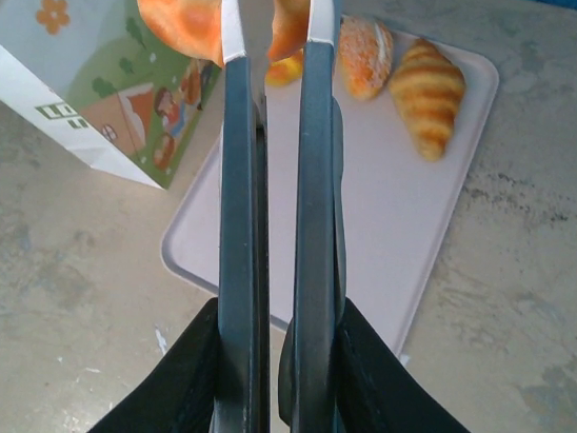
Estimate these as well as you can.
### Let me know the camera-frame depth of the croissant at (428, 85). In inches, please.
17.4 in or so.

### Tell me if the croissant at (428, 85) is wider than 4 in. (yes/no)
No

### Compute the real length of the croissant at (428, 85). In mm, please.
Best guess, 112 mm.

